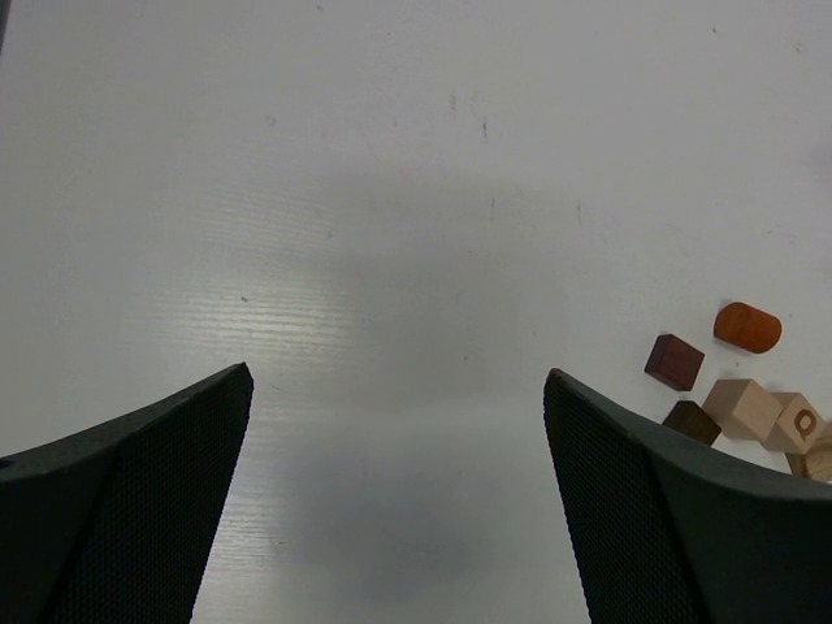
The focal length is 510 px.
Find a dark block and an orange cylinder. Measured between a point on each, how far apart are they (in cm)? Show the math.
Dark block: at (674, 363), depth ≈ 33.9 cm
Orange cylinder: at (744, 325), depth ≈ 34.0 cm
Offset across the image ≈ 5.5 cm
Depth offset = 34.0 - 33.9 = 0.1 cm
Distance = √(offset across the image² + depth offset²) = √(5.5² + 0.1²) = 5.5 cm
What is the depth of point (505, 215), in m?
0.34
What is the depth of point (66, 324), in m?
0.28
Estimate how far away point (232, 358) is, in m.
0.30
